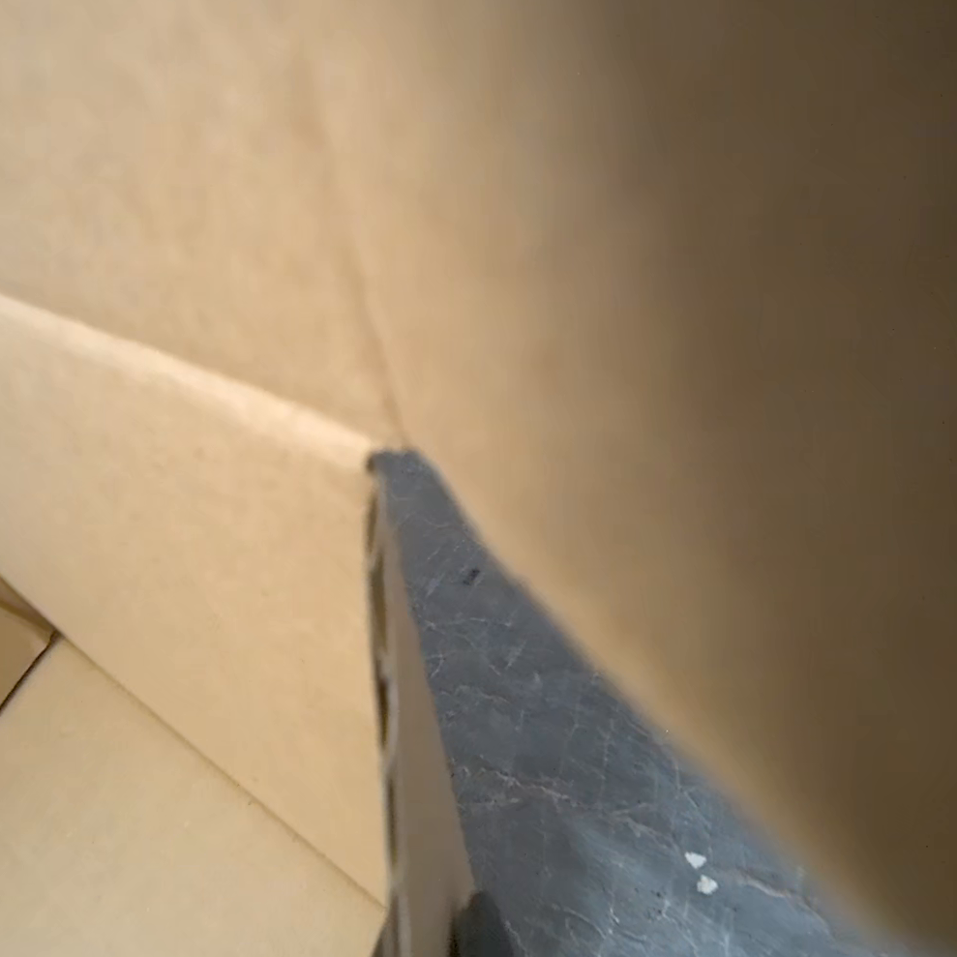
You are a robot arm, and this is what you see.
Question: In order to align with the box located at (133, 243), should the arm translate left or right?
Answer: left

